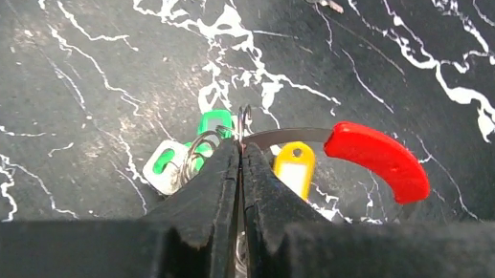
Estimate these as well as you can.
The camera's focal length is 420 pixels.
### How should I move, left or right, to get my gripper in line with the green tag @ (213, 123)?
left

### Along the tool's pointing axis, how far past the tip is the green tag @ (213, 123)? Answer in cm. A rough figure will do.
approximately 6 centimeters

